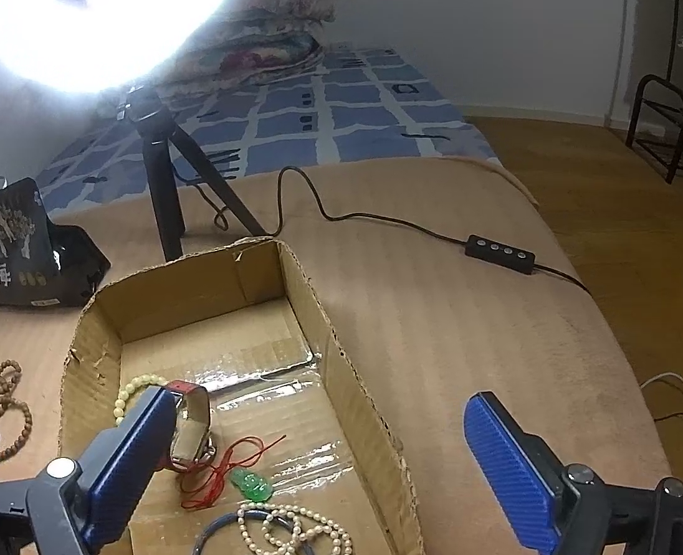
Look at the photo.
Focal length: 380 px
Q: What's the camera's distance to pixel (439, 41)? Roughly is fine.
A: It's 1.31 m away.
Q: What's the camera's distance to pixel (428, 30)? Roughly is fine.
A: I'd say 1.27 m.
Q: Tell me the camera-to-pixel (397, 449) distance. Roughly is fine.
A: It's roughly 0.16 m from the lens.
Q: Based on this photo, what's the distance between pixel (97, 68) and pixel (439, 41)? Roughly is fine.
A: ~1.47 m
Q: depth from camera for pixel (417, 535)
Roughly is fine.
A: The depth is 0.13 m.
